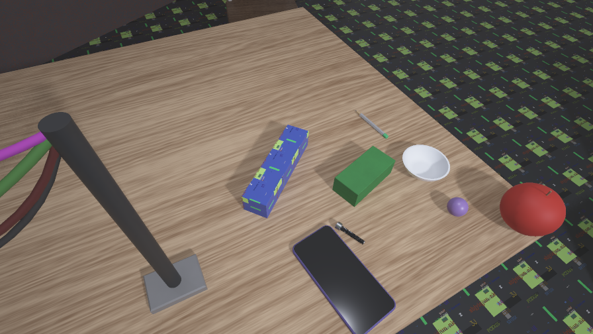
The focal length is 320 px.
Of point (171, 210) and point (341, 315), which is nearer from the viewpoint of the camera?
point (341, 315)

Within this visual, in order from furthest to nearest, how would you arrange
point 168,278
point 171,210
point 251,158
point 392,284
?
point 251,158 → point 171,210 → point 392,284 → point 168,278

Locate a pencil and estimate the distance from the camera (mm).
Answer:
[372, 124], 663 mm

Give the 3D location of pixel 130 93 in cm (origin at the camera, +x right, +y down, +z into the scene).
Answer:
(-37.3, -16.6, 72.0)

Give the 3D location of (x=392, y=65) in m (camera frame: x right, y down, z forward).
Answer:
(0.724, -0.764, 2.421)

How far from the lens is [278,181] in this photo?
0.523 metres

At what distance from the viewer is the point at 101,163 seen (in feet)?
0.827

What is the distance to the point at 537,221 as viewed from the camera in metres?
0.467

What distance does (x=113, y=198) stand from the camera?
0.897 ft

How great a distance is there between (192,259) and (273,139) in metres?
0.278

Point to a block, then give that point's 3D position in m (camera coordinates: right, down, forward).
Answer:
[363, 175], at (0.112, 0.015, 0.539)

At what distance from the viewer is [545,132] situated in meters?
1.998

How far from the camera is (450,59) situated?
2499 mm

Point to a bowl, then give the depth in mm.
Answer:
[425, 163], 604 mm

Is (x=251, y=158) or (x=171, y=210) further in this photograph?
(x=251, y=158)

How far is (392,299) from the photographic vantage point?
43.9 cm

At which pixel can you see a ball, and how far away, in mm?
(457, 207), 515 mm

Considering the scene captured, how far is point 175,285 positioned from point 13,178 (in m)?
0.259

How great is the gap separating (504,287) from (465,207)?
115.3 cm

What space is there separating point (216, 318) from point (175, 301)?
0.059 m

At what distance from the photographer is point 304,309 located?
43.6cm
